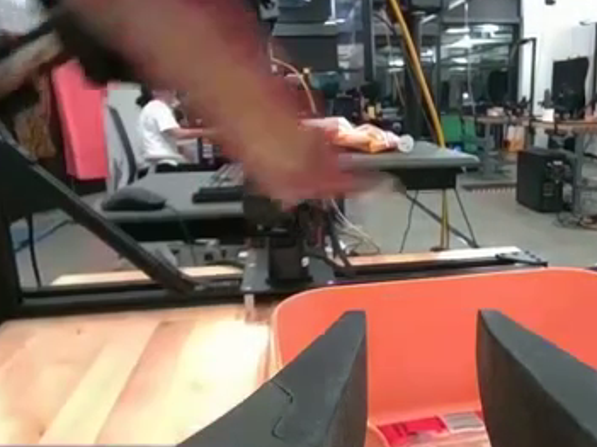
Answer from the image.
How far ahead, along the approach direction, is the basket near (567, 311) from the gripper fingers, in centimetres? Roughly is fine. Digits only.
30
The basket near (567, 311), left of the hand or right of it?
right
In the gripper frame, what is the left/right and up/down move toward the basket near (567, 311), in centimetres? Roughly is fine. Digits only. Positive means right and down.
14, 16
